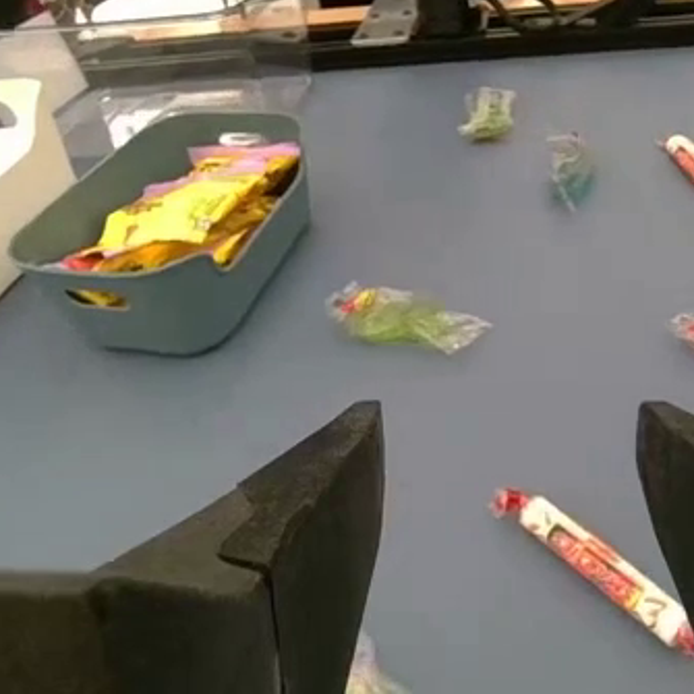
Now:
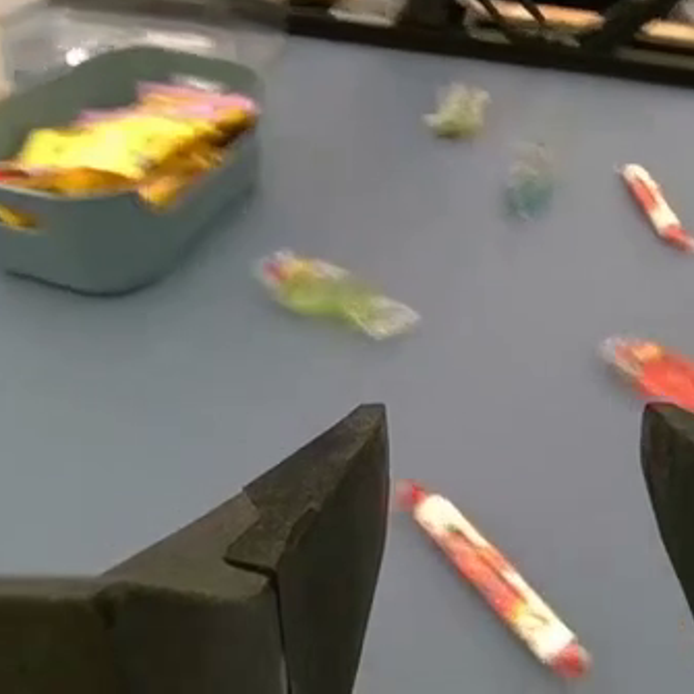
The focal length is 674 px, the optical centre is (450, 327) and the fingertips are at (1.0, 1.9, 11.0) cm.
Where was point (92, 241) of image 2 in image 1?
[174, 308]
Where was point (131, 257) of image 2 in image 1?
[211, 316]
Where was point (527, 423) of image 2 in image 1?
[610, 412]
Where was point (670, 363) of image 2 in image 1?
out of view
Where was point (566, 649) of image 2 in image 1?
[681, 630]
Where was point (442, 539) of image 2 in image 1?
[546, 537]
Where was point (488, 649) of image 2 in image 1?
[608, 635]
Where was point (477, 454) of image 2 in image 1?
[567, 450]
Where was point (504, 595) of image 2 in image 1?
[618, 584]
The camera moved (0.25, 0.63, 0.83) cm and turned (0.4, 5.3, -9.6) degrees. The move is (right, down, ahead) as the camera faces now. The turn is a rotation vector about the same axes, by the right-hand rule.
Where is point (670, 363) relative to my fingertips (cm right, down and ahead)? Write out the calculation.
In image 1: out of view, so can't triangulate
Depth by eye ≈ 29.2 cm
Right of the camera = (x - centre x) · depth / focal length = (670 - 450) · 29.2 / 674 = 9.5 cm
Down from the camera = (y - centre y) · depth / focal length = (363 - 327) · 29.2 / 674 = 1.6 cm
From the fingertips = (right, down, depth) - fingertips = (9.5, 1.6, 29.2) - (1.0, 1.9, 11.0) = (8.5, -0.3, 18.2) cm
Would the fingertips close on that exact spot? no
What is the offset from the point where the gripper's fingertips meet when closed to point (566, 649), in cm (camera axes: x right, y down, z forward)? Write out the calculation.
In image 1: (681, 630)
Lens distortion: small
Without the rotation = (681, 630) rotated by (-0.4, -5.3, 9.6) degrees = (562, 657)
Shift in y = 657 - 649 = 8 px, too small to triangulate
Depth by eye ≈ 19.4 cm
Right of the camera = (x - centre x) · depth / focal length = (566 - 450) · 19.4 / 674 = 3.3 cm
Down from the camera = (y - centre y) · depth / focal length = (649 - 327) · 19.4 / 674 = 9.3 cm
From the fingertips = (right, down, depth) - fingertips = (3.3, 9.3, 19.4) - (1.0, 1.9, 11.0) = (2.3, 7.4, 8.4) cm
Would the fingertips close on that exact spot? no
